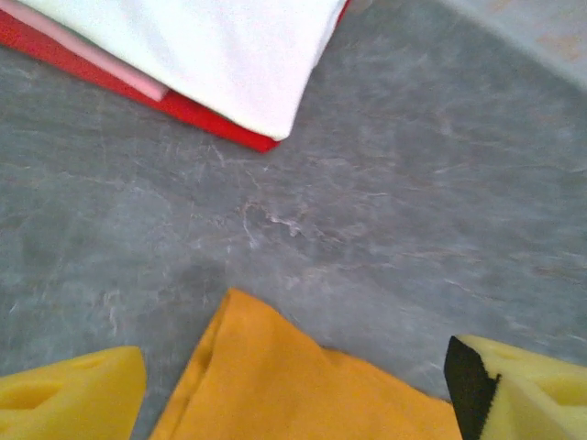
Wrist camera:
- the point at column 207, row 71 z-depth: 7.1 inches
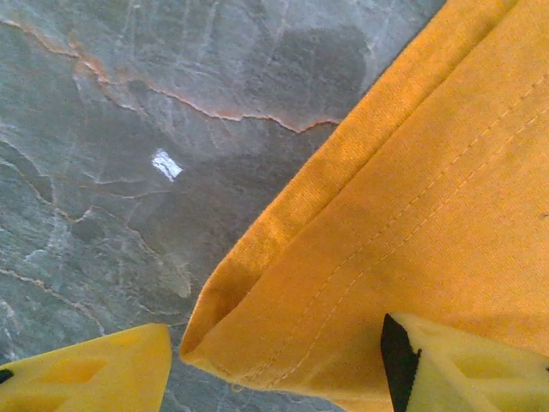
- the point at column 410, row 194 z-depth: 3.6 inches
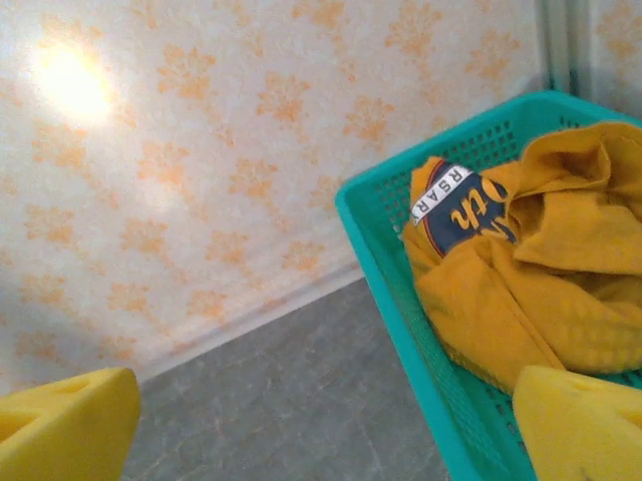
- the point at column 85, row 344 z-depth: 20.2 inches
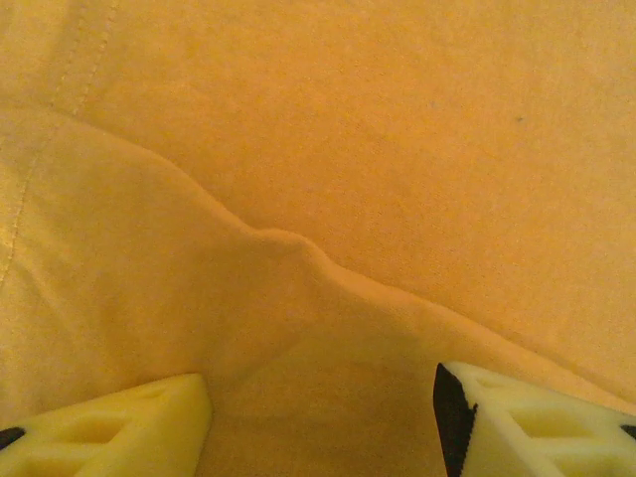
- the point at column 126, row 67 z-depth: 3.8 inches
